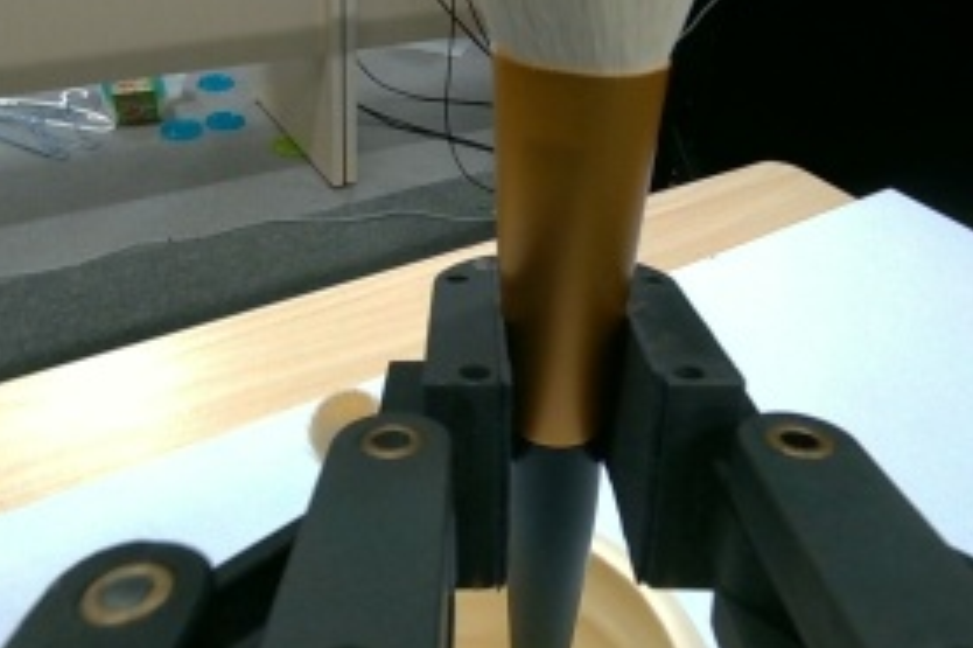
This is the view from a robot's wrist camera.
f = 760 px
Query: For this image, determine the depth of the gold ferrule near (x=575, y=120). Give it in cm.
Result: around 7.6 cm
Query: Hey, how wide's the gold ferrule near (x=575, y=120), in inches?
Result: around 0.6 in
